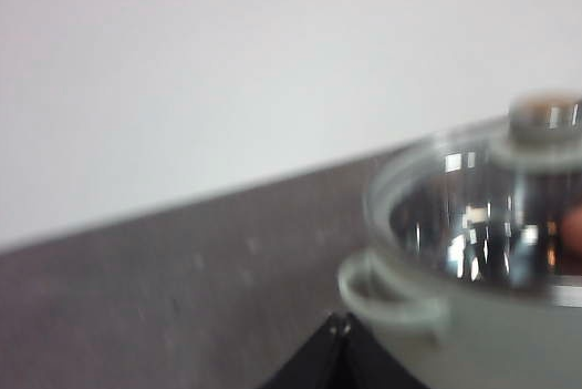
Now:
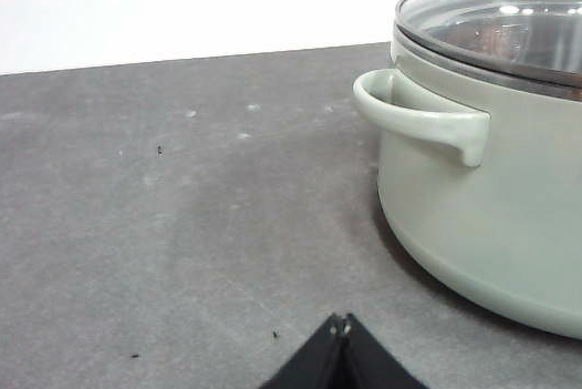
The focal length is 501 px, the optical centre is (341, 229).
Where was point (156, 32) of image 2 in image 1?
[159, 183]
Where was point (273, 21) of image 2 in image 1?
[262, 157]
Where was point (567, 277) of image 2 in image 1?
out of view
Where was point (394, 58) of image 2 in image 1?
[368, 242]
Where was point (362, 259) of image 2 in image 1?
out of view
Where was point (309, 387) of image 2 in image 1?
on the gripper
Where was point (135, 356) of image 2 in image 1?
out of view
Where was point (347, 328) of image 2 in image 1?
on the gripper
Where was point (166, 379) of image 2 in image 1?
out of view
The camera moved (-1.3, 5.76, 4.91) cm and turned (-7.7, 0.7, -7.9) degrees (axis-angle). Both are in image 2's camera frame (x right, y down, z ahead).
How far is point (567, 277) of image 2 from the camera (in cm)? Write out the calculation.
In image 1: out of view, so can't triangulate
Depth ≈ 22.2 cm
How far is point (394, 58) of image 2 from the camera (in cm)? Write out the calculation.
In image 1: (368, 242)
Lens distortion: small
Without the rotation = (368, 242) rotated by (7.7, -0.7, 7.9) degrees = (365, 178)
Disparity in y = 178 − 58 = 120 px
Pixels from centre = 178 − 229 = -51 px
Depth = (focal length × move down − pixels from centre × move ahead) ÷ disparity = (501 × 5.76 − (-51) × 4.91) ÷ 120 = (2885.76 − (-250.41)) ÷ 120 = 3136.17 ÷ 120 = 26.1 cm
